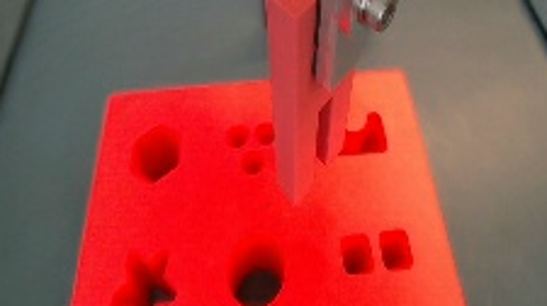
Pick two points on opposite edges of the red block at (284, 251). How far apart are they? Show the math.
True size ≈ 22.5 cm
Opposite edges: (83, 251), (448, 251)
Size in pixels = 448 - 83 = 365 px
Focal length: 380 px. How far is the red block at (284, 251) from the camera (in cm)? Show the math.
Distance from the camera = focal length × true size / size in pixels = 380 × 22.5 / 365 = 23.4 cm
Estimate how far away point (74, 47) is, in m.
0.375
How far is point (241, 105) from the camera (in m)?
0.283
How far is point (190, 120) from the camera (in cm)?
27.6
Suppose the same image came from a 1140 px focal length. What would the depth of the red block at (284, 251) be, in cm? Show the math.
Distance from the camera = focal length × true size / size in pixels = 1140 × 22.5 / 365 = 70.3 cm
